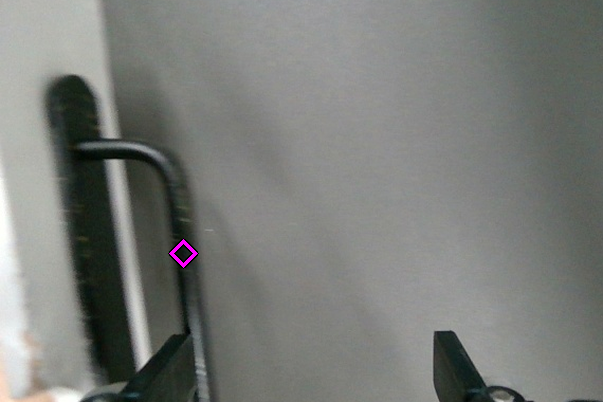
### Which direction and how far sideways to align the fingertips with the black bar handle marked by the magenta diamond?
Left by 4.9 centimeters

